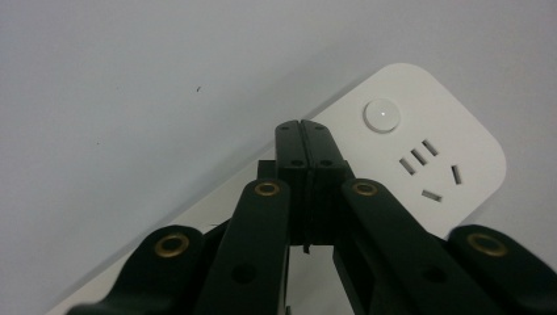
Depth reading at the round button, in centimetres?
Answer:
11.7
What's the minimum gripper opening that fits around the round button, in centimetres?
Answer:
1.5
